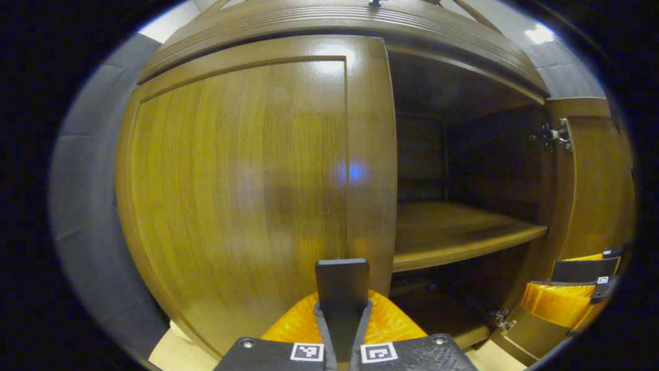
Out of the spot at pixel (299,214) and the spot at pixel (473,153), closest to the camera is the spot at pixel (299,214).
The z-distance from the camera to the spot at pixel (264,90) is 14 cm.
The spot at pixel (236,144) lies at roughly 14 cm from the camera.
